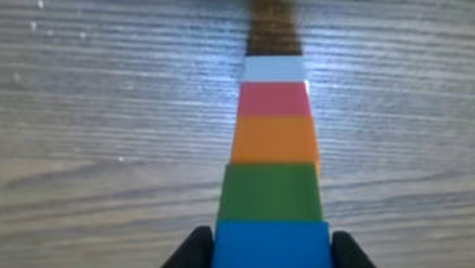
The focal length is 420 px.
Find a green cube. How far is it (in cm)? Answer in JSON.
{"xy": [269, 190], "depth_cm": 10.1}
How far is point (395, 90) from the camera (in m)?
0.196
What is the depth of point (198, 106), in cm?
19.9
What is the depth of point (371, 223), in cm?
23.7
